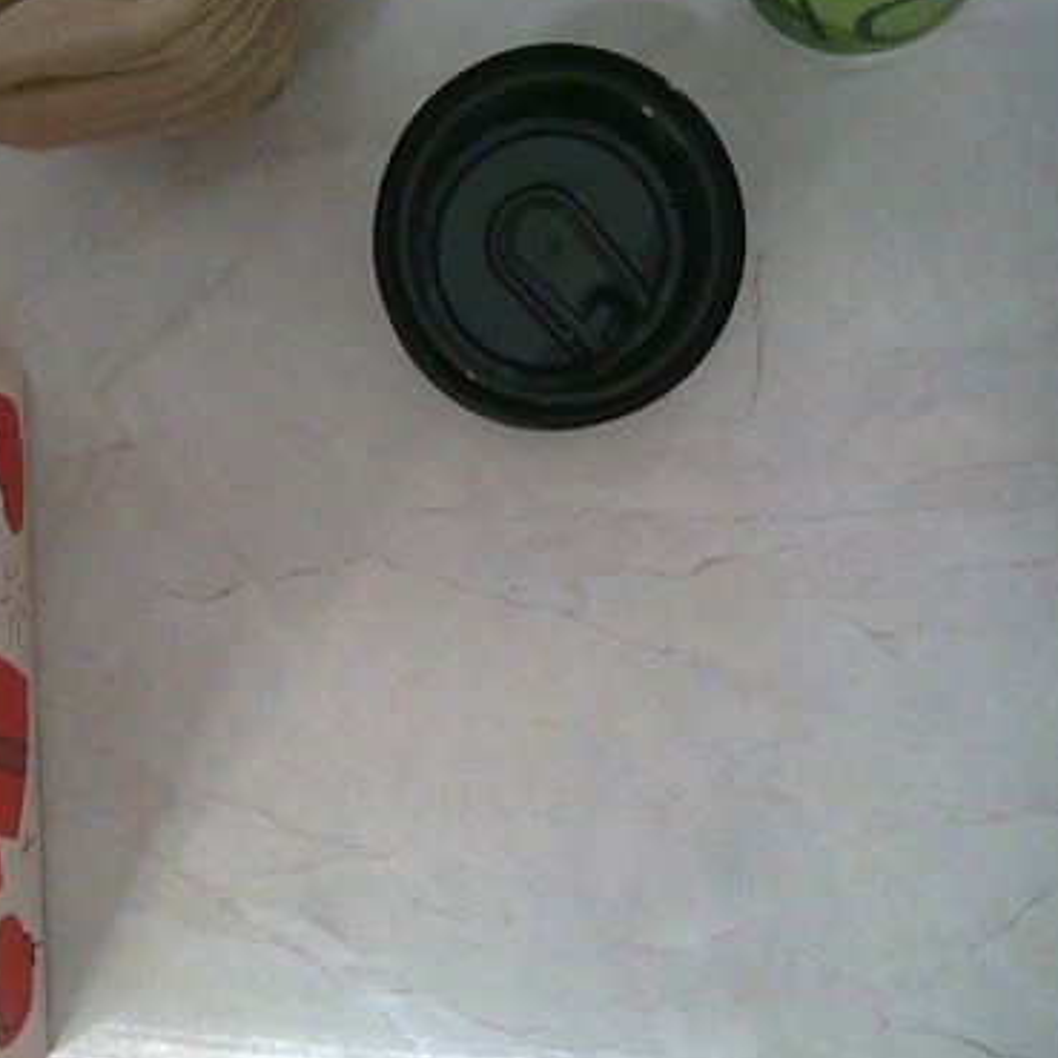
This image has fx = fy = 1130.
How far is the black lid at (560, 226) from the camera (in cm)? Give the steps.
True span ≈ 9.1 cm
Endpoints: (560, 44), (560, 428)
Span in pixels = 428 - 44 = 384 px
Distance from the camera = focal length · true span / span in pixels = 1130 · 9.1 / 384 = 26.8 cm
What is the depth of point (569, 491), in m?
0.315
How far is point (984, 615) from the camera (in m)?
0.298
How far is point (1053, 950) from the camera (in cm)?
29.4
